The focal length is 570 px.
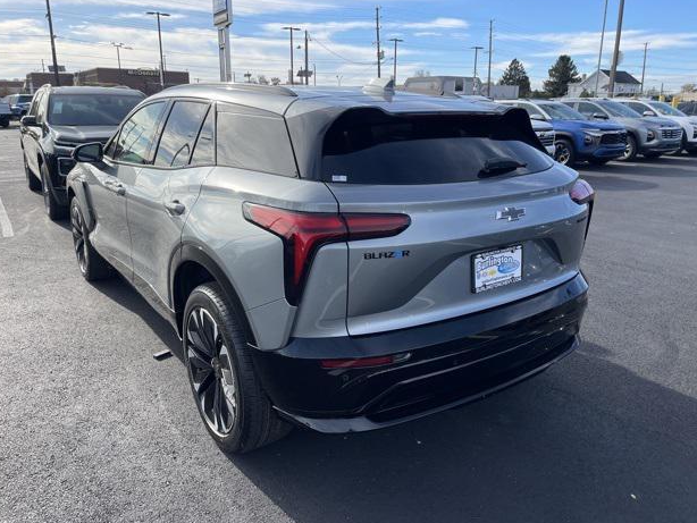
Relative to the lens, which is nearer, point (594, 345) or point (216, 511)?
point (216, 511)

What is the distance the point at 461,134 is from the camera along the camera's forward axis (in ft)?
9.35

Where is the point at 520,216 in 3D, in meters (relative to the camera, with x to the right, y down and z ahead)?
(0.78, -0.21, 2.60)

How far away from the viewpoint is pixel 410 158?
2.56m

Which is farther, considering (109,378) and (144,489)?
(109,378)

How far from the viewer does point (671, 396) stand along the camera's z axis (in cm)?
347

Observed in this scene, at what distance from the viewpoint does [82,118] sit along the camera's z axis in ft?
29.2

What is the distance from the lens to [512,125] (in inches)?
124

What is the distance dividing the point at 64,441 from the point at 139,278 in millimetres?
1274

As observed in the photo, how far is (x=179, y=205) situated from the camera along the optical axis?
3.09 m

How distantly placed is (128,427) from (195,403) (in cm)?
37

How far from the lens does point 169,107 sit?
374 cm

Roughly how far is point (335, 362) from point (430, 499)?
0.87 m

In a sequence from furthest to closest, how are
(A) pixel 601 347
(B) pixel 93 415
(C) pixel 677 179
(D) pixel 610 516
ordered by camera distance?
(C) pixel 677 179, (A) pixel 601 347, (B) pixel 93 415, (D) pixel 610 516

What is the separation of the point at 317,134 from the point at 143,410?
6.48 ft

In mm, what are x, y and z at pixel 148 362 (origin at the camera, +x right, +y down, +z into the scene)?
(-1375, 693, 3958)

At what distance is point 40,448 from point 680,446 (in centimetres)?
332

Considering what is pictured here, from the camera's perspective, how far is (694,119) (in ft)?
60.0

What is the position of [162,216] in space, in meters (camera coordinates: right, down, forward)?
(-1.07, -0.26, 3.31)

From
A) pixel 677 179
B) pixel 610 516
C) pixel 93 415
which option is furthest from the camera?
pixel 677 179

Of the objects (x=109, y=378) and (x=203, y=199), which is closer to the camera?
(x=203, y=199)

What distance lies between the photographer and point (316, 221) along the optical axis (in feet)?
7.29

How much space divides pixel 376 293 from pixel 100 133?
7.11 meters
